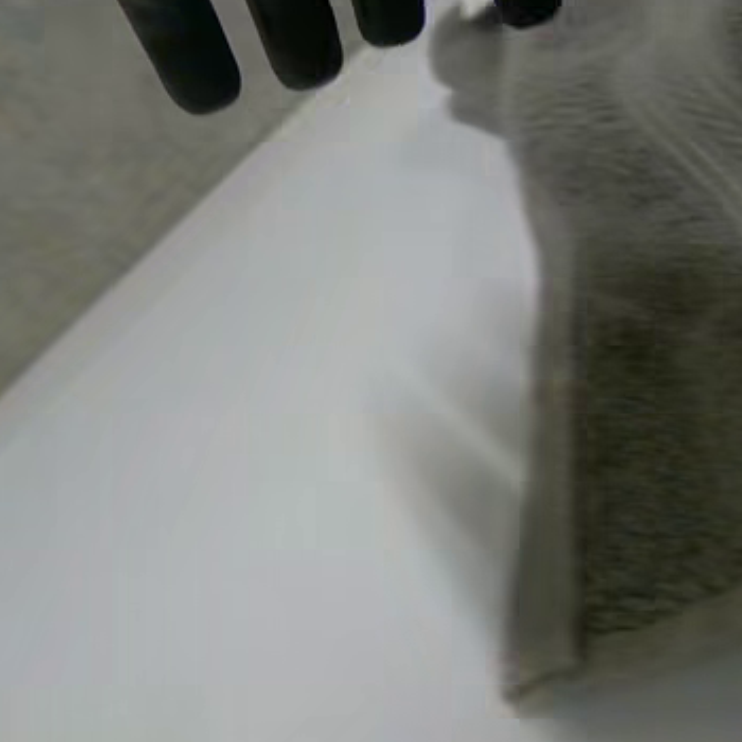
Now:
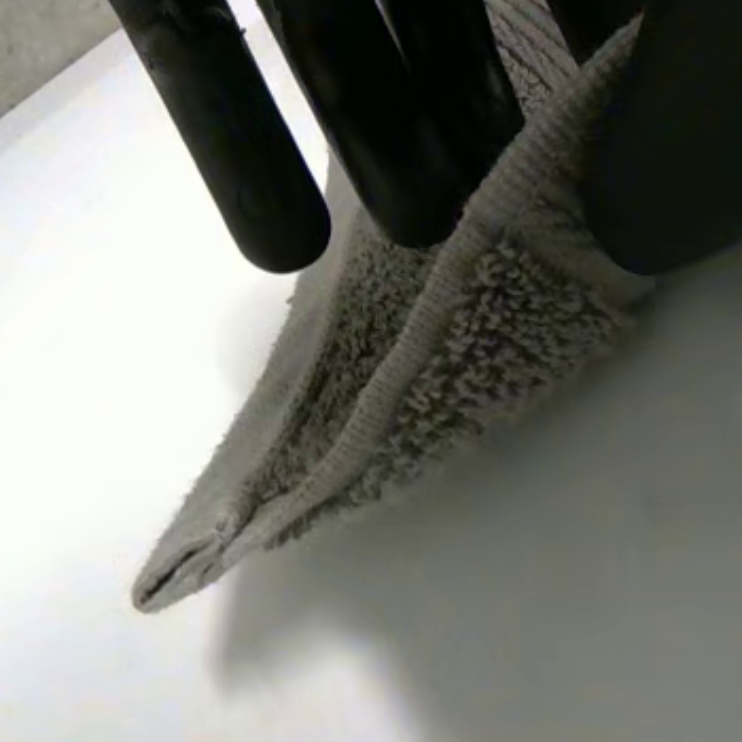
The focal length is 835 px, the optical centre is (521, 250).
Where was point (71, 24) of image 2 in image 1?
[262, 105]
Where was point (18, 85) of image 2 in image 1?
[222, 163]
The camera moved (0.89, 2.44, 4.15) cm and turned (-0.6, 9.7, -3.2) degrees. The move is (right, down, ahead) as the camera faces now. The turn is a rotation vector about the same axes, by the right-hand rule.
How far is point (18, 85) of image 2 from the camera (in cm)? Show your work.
Match in image 1: (222, 163)
Lens distortion: small
Corrected for the turn = (222, 163) rotated by (0.6, -9.7, 3.2) degrees = (56, 125)
Parallax in y = 125 − 85 = 40 px
Pixels from centre = 125 − 250 = -125 px
Depth = (focal length × move down − pixels from centre × move ahead) ÷ parallax = (835 × 2.44 − (-125) × 4.15) ÷ 40 = (2037.4 − (-518.75)) ÷ 40 = 2556.15 ÷ 40 = 63.9 cm
